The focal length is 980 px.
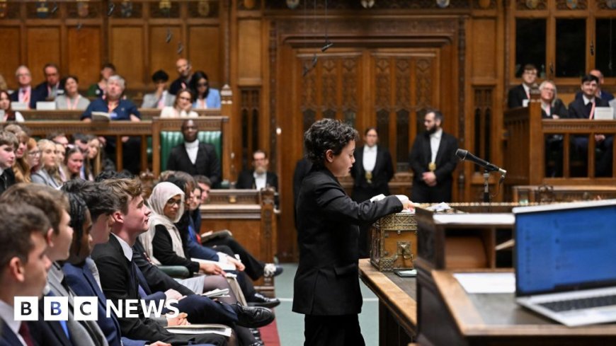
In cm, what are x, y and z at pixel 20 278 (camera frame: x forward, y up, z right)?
(239, -26, -70)

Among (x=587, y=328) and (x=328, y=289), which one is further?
(x=328, y=289)

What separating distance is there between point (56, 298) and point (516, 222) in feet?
4.74

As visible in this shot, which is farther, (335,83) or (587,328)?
(335,83)

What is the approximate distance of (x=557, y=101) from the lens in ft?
37.1

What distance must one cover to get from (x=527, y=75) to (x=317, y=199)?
26.4ft

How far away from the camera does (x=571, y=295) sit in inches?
102

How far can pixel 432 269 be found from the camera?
2861 millimetres

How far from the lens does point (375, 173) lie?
1152 cm

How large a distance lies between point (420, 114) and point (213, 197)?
408 cm

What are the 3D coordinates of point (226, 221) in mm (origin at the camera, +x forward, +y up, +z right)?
(9250, -462, -766)

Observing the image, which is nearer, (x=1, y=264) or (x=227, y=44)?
(x=1, y=264)

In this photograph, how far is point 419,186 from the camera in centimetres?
1120

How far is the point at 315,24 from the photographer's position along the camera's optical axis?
12398mm

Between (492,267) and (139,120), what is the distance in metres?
8.01

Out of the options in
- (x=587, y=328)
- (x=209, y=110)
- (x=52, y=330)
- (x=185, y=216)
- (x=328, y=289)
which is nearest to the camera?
(x=587, y=328)

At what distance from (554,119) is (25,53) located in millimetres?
6978

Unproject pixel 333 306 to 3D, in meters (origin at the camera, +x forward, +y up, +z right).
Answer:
(4.36, -0.60, 0.12)

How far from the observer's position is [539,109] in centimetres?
1070

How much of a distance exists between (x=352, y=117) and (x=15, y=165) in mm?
6305

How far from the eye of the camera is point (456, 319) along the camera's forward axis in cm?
238

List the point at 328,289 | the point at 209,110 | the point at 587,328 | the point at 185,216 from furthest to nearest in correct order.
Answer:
the point at 209,110, the point at 185,216, the point at 328,289, the point at 587,328

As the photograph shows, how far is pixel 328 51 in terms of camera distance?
1252 cm
